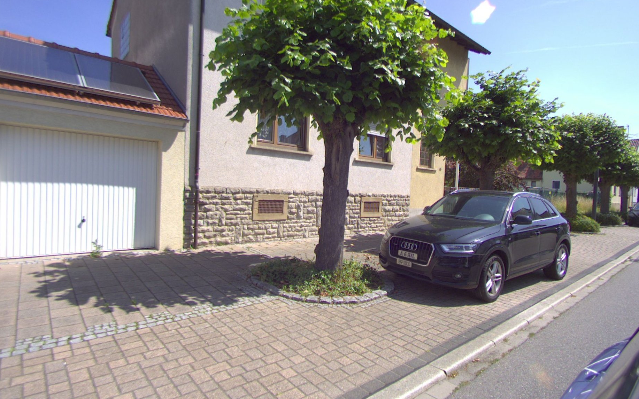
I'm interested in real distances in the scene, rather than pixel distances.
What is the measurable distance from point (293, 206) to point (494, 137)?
5.23 meters

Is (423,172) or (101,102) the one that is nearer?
(101,102)

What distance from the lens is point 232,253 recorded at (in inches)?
278

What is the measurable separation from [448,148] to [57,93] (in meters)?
9.33

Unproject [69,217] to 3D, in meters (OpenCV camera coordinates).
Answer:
(-4.47, 0.32, 6.13)

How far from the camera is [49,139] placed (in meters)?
5.92

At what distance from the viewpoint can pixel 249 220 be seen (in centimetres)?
824

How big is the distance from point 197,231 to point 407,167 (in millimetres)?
7752

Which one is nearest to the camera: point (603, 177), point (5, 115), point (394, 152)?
point (5, 115)

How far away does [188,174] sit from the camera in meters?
7.26

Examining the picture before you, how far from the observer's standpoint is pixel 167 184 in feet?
22.9

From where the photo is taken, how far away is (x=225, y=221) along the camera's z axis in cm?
780

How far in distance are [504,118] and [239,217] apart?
22.3 feet

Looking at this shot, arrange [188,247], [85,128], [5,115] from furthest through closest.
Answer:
[188,247] > [85,128] > [5,115]

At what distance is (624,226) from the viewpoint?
58.0 ft

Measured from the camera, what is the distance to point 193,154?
7.28 metres

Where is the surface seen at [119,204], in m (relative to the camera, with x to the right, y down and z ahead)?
(-3.86, 0.08, 6.65)

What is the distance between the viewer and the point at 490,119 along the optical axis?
8452mm

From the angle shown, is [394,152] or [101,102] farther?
[394,152]

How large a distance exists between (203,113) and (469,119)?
6.19m

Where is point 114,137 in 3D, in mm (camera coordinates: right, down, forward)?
(-3912, -1142, 6572)

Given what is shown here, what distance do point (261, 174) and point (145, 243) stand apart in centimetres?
294

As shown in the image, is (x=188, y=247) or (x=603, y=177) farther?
(x=603, y=177)
